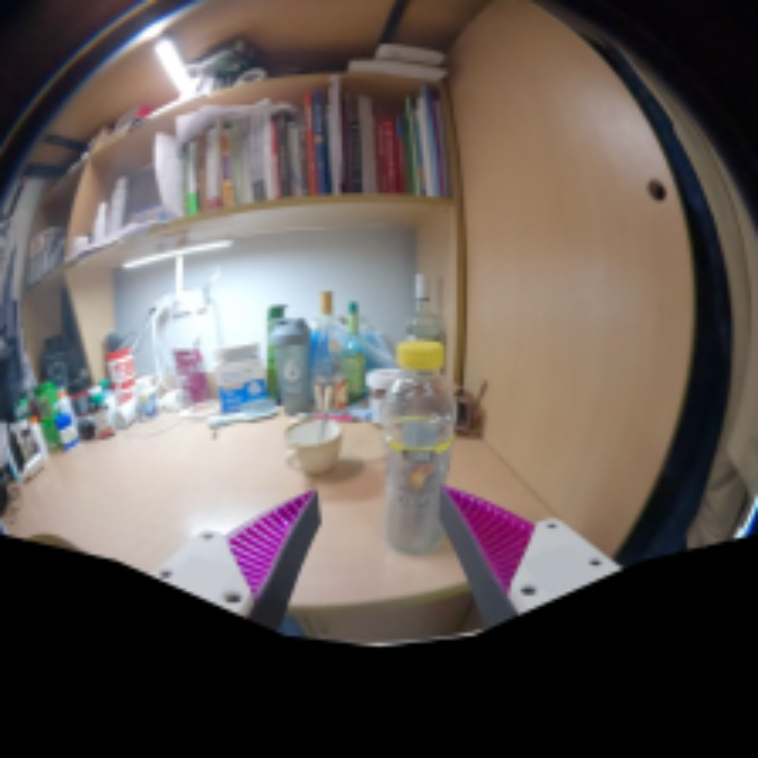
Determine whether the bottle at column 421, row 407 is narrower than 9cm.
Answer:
Yes
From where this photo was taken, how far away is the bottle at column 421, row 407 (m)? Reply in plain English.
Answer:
The bottle at column 421, row 407 appears at a camera distance of 0.246m.
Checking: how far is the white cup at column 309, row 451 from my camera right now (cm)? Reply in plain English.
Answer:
Seen from the camera, the white cup at column 309, row 451 lies at a depth of 41.5cm.
